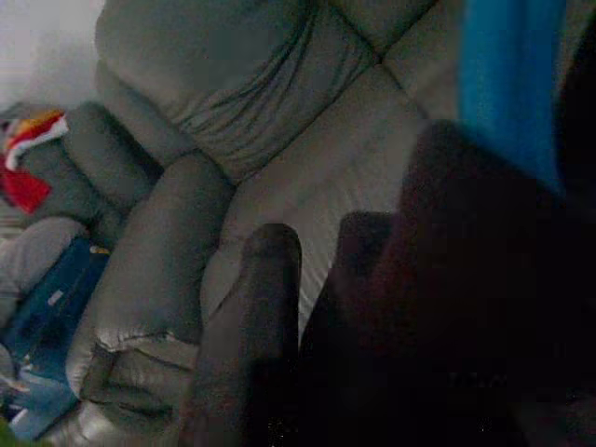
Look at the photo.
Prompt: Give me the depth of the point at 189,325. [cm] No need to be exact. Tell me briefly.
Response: 71cm from the camera.

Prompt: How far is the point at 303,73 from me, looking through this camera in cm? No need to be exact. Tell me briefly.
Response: Close to 85cm.

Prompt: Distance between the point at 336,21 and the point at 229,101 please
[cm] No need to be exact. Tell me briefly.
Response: They're about 31cm apart.

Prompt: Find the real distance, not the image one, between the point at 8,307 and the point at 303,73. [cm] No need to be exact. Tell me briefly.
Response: Straight line: 91cm.

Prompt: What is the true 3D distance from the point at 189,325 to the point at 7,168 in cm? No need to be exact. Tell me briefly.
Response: Just about 98cm.

